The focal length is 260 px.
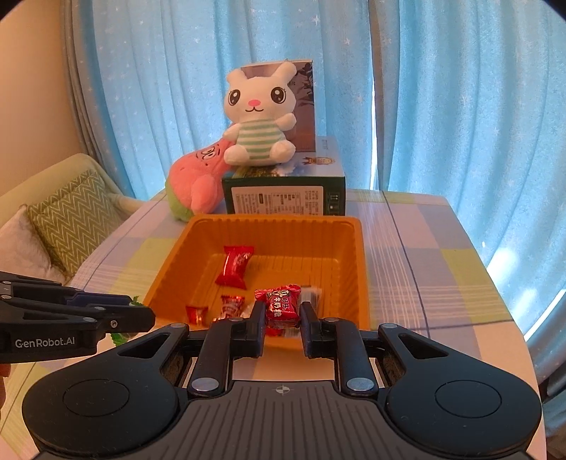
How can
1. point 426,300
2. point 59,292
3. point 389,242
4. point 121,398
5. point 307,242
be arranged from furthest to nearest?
1. point 389,242
2. point 307,242
3. point 426,300
4. point 59,292
5. point 121,398

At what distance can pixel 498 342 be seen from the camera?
0.850 feet

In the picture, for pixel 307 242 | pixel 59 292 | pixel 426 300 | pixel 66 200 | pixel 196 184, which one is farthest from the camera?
pixel 66 200

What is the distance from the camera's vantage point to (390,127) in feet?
1.81

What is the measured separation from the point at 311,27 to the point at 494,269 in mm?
893

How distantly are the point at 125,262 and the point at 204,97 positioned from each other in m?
0.56

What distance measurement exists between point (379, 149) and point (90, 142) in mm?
1487

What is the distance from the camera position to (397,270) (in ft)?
1.30

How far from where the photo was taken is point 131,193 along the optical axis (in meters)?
1.27

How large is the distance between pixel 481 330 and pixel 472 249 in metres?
0.19

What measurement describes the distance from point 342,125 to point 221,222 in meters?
0.38

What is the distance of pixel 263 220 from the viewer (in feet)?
1.33

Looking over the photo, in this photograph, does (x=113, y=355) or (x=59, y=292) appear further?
(x=59, y=292)

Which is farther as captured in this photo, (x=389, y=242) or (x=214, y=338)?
(x=389, y=242)

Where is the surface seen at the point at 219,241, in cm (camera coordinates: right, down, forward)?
(-10.5, -0.6, 43.7)

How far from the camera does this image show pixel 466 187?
22.86 inches

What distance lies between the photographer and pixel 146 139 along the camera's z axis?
101.5 centimetres

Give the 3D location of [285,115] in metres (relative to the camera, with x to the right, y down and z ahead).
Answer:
(0.006, -0.208, 0.395)

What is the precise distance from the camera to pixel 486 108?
436 millimetres

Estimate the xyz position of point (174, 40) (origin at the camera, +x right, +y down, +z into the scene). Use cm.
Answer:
(-34.7, -66.0, 61.3)

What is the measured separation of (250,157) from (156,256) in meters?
0.26

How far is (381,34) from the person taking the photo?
41.4 centimetres

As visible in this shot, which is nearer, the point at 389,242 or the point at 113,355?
the point at 113,355
